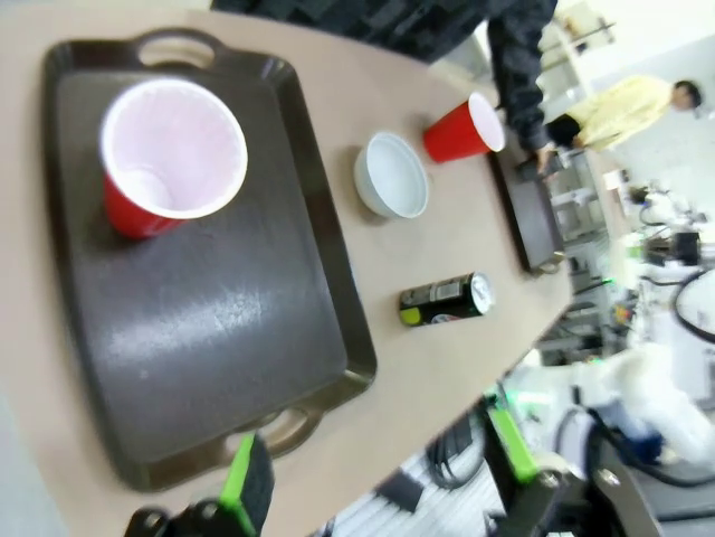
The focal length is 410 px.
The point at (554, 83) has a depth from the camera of 256.2cm.
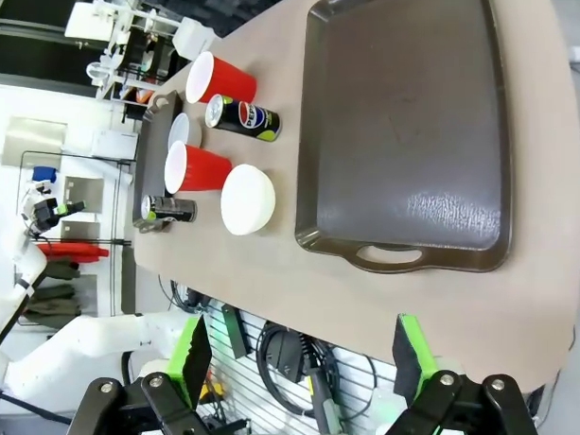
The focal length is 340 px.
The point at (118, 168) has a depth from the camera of 344.1cm.
